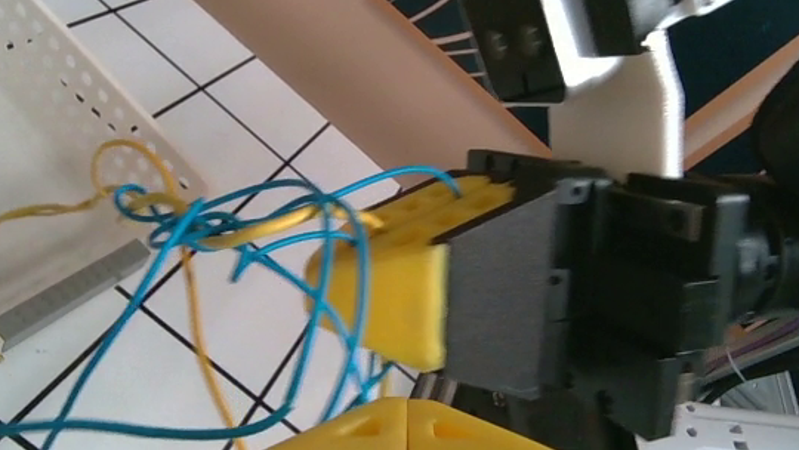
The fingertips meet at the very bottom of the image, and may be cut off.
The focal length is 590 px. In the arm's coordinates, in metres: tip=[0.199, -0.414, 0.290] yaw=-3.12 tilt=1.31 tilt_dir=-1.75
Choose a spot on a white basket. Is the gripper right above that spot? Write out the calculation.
White basket: pixel (21, 108)
Going straight down, the gripper lands: below the image
Offset right in the image ~ -0.129 m
Offset up in the image ~ 0.290 m
Image right, in the arm's axes = (cos(yaw), sin(yaw)) = (cos(-3.12), sin(-3.12)) = (-1.000, -0.022)
Image up, in the arm's axes = (-sin(yaw), cos(yaw)) = (0.022, -1.000)
Move = offset right * image right + offset up * image up = -0.129 * (-1.000, -0.022) + 0.290 * (0.022, -1.000) = (0.135, -0.287) m
Target = tip + move = (0.199, -0.414) + (0.135, -0.287) = (0.334, -0.701) m
Length of the move = sqrt(0.135**2 + (-0.287)**2) = 0.317 m
Lined up (within 0.02 m)? 0.317 >= 0.02, so no
